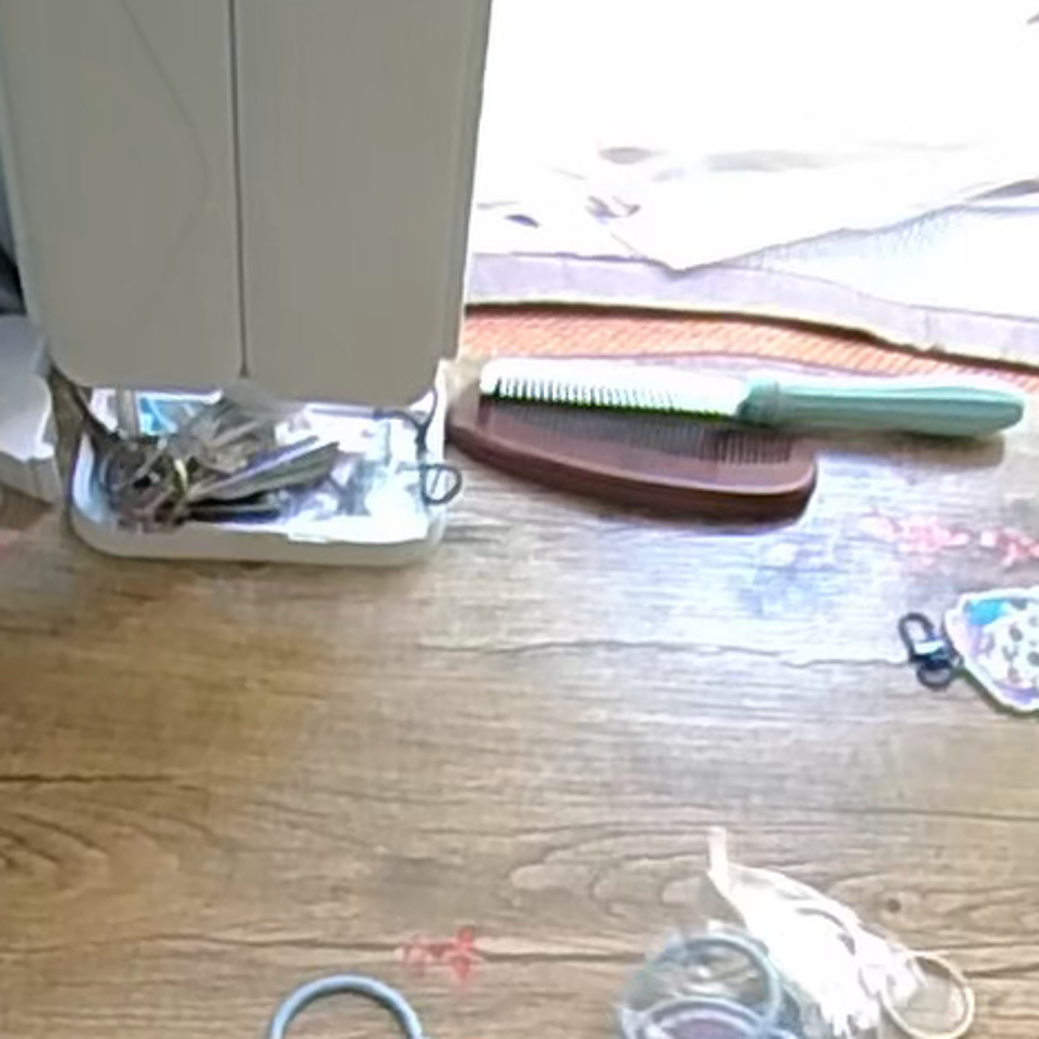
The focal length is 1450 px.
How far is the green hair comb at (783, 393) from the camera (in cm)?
59.7
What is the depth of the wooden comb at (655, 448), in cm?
58.5
